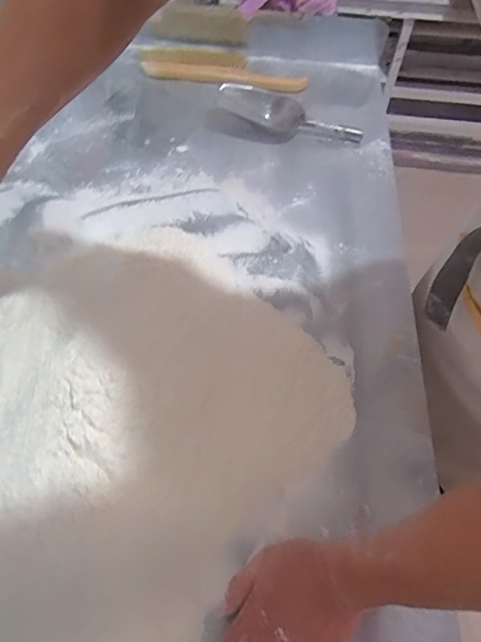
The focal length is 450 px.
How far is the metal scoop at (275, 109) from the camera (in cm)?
82.7
